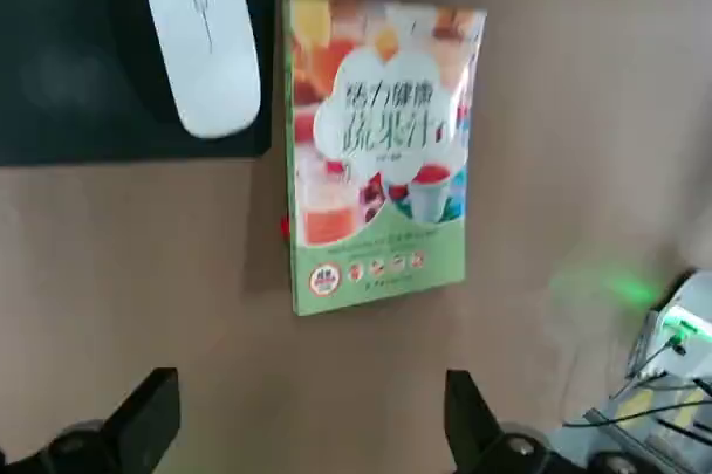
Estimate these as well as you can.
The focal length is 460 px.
Q1. How much further along its pointing direction must the tool tip go to reach the level of the book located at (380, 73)? Roughly is fine.
A1. 22 cm along the approach axis.

Q2. How far is the black mousepad from the end of the gripper fingers? Roughly is fine.
A2. roughly 23 cm

Q3. the move, not forward, that aims the claw at the book? Roughly is fine.
A3. Approximately 4 cm to the right and 15 cm up.

